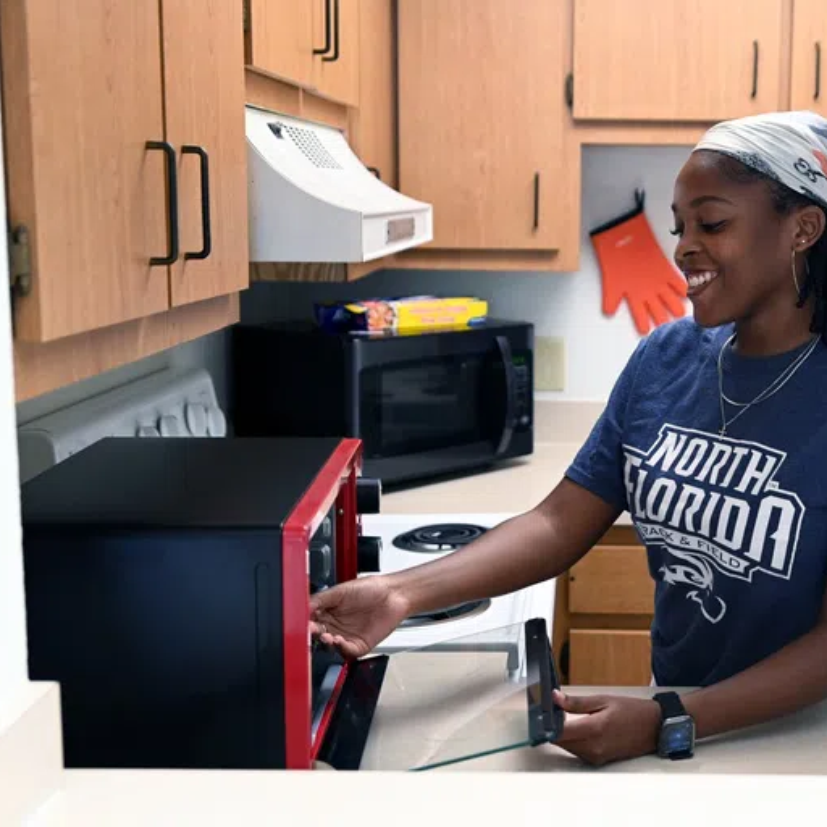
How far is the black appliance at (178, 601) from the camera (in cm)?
100.1
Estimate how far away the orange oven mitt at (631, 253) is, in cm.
315.4
